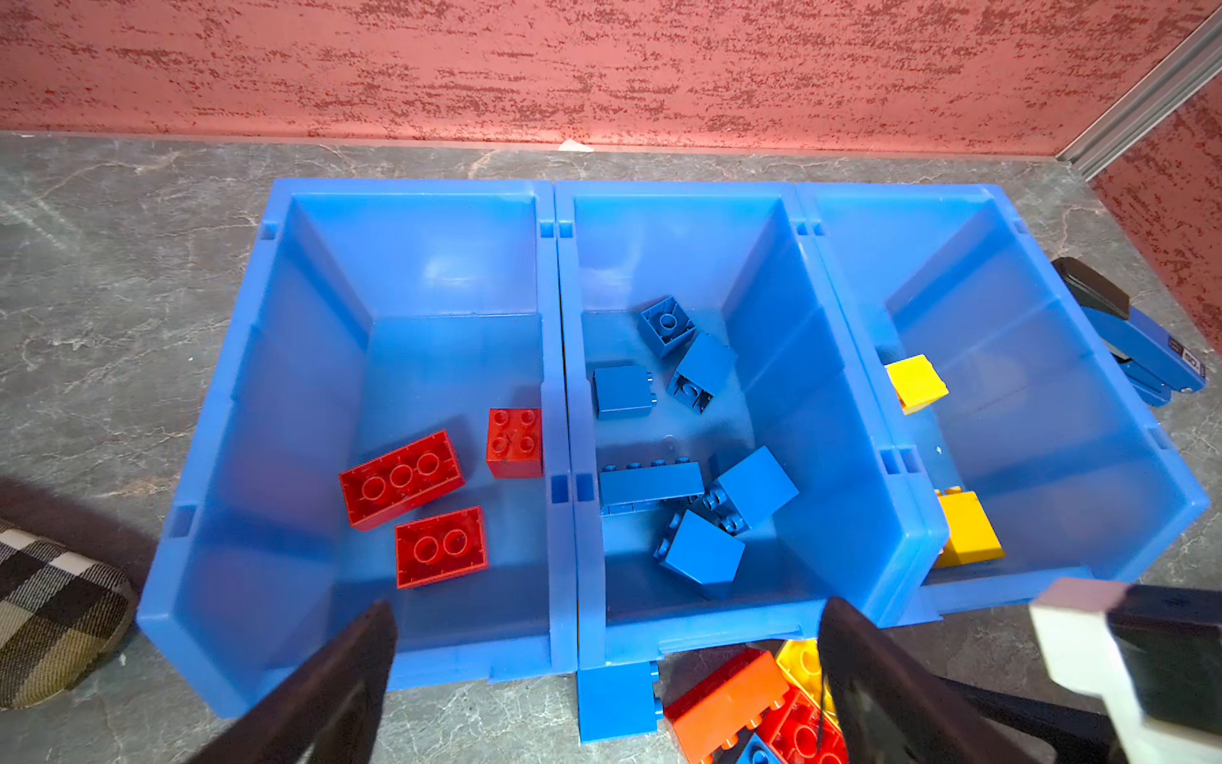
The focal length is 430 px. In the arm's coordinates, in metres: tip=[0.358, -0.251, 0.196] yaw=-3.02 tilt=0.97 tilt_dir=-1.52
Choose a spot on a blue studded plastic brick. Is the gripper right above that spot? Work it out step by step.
Blue studded plastic brick: pixel (625, 399)
Where the gripper would land: (582, 622)
Error right in the picture ~ 0.031 m
Error up in the picture ~ 0.129 m
Picture right, in the arm's axes = (cos(yaw), sin(yaw)) = (cos(-3.02), sin(-3.02)) = (-0.993, -0.121)
Picture up, in the arm's axes = (-sin(yaw), cos(yaw)) = (0.121, -0.993)
Move = error right * picture right + error up * picture up = 0.031 * (-0.993, -0.121) + 0.129 * (0.121, -0.993) = (-0.015, -0.132) m
Target = tip + move = (0.358, -0.251) + (-0.015, -0.132) = (0.343, -0.383) m
Length of the move = sqrt((-0.015)**2 + (-0.132)**2) = 0.133 m
Lined up (within 0.02 m)? 0.133 >= 0.02, so no
